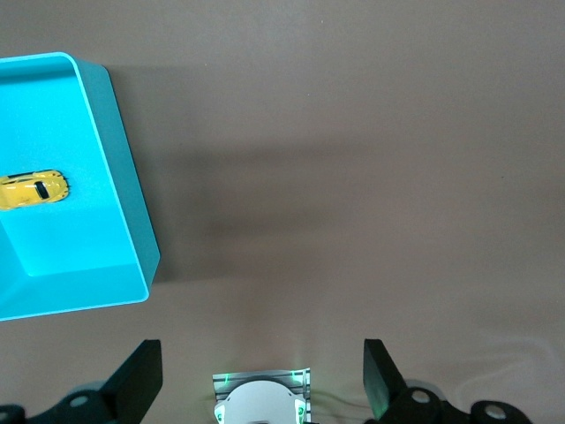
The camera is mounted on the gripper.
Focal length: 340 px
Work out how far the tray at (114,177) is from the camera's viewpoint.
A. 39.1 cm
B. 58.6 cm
A

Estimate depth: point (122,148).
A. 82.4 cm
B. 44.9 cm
B

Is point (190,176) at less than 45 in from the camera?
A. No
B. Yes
B

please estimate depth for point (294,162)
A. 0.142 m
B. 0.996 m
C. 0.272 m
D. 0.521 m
D

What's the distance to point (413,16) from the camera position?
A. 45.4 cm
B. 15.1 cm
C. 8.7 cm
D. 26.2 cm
A

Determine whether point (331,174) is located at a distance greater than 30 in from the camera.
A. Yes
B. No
B

